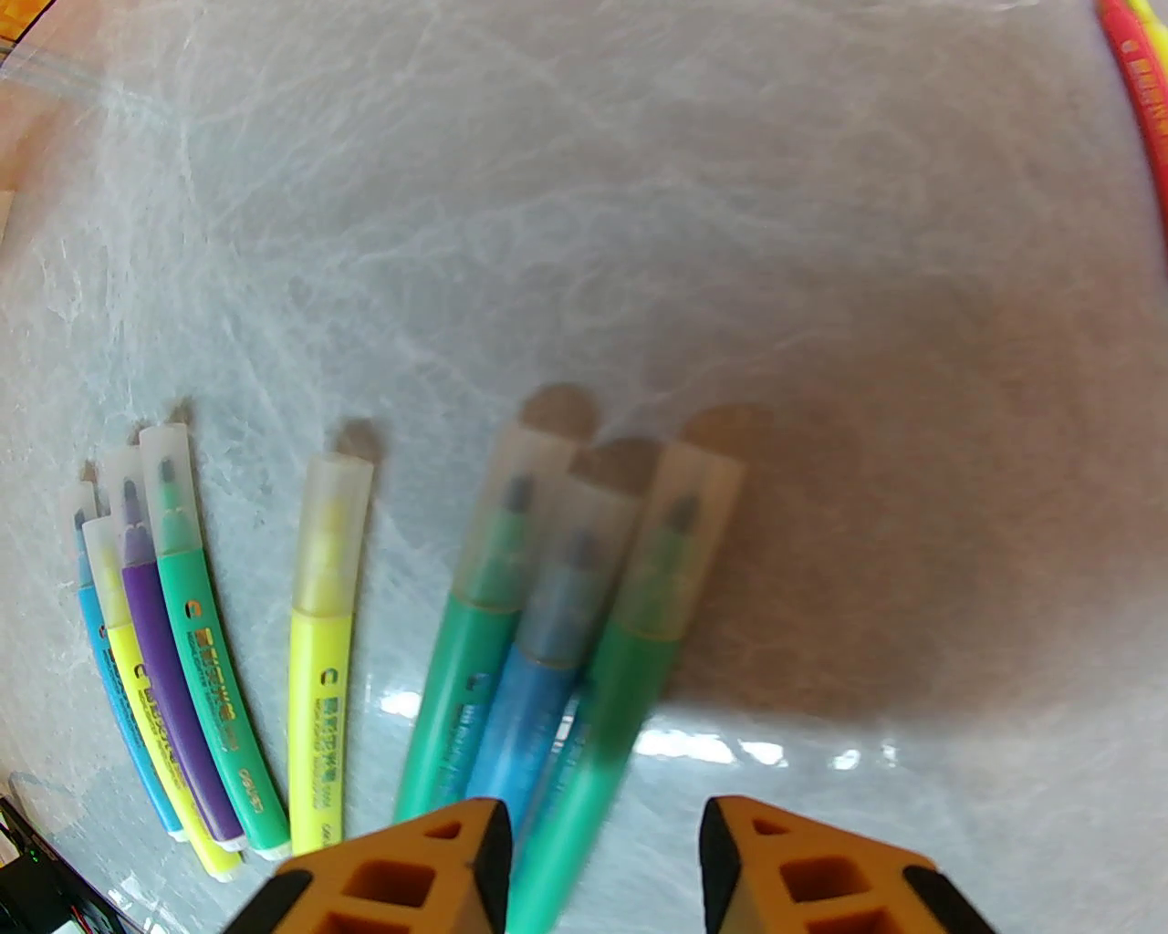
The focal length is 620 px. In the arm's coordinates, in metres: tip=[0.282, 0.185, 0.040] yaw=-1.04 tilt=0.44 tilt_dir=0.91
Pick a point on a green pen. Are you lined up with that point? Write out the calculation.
Green pen: pixel (616, 731)
Spot straight below the gripper: (624, 740)
Error right in the image: about -0.001 m
Error up in the image: about 0.002 m
Image right, in the arm's axes = (cos(yaw), sin(yaw)) = (cos(-1.04), sin(-1.04)) = (0.506, -0.862)
Image up, in the arm's axes = (-sin(yaw), cos(yaw)) = (0.862, 0.506)
Move = error right * image right + error up * image up = -0.001 * (0.506, -0.862) + 0.002 * (0.862, 0.506) = (0.001, 0.002) m
New position = tip + move = (0.282, 0.185) + (0.001, 0.002) = (0.283, 0.187) m
Length of the move = sqrt(0.001^2 + 0.002^2) = 0.002 m
Lined up (within 0.02 m)? 0.002 < 0.02, so yes
